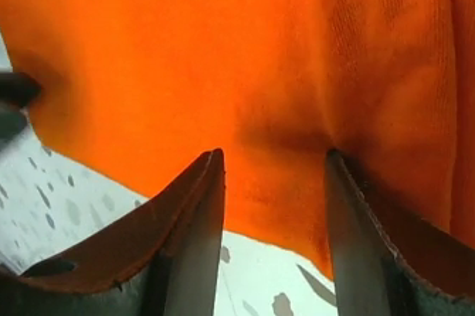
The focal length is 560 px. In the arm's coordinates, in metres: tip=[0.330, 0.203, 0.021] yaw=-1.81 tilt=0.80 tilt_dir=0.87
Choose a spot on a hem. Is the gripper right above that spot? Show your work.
Hem: pixel (277, 228)
Where the gripper would land: (288, 155)
Gap right in the image ~ -0.003 m
Gap up in the image ~ -0.027 m
Image right, in the arm's axes = (cos(yaw), sin(yaw)) = (cos(-1.81), sin(-1.81)) = (-0.237, -0.972)
Image up, in the arm's axes = (-sin(yaw), cos(yaw)) = (0.972, -0.237)
Move = gap right * image right + gap up * image up = -0.003 * (-0.237, -0.972) + (-0.027) * (0.972, -0.237) = (-0.026, 0.009) m
Goal = tip + move = (0.330, 0.203) + (-0.026, 0.009) = (0.304, 0.212) m
Length of the move = sqrt((-0.026)**2 + 0.009**2) = 0.028 m
Lined up (within 0.02 m)? 0.028 >= 0.02, so no
